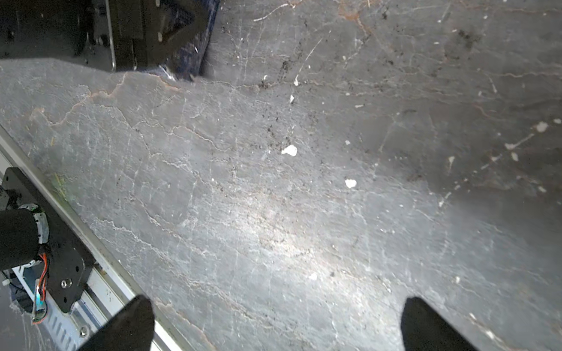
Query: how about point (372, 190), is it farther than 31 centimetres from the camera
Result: No.
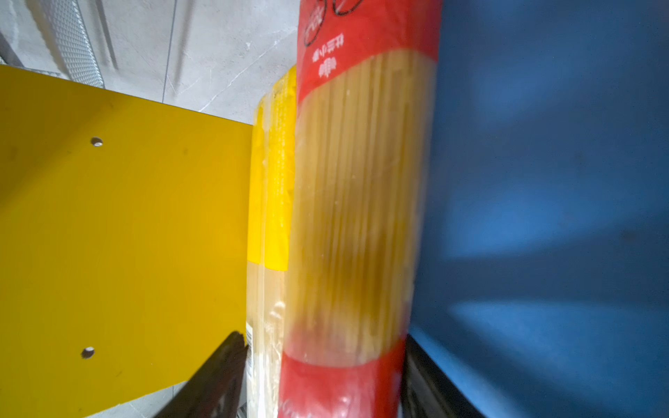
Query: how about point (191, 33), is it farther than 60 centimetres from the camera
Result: No.
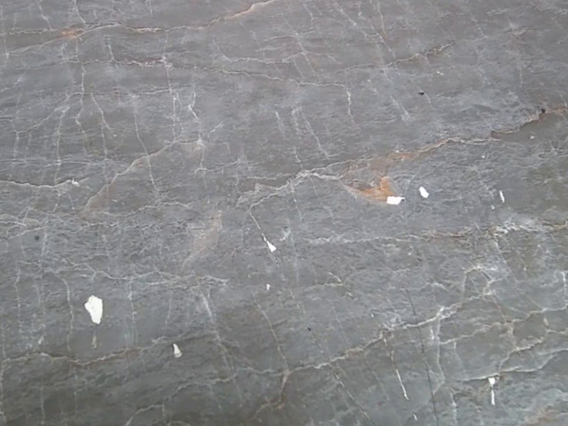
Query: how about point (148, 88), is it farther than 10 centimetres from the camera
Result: Yes.
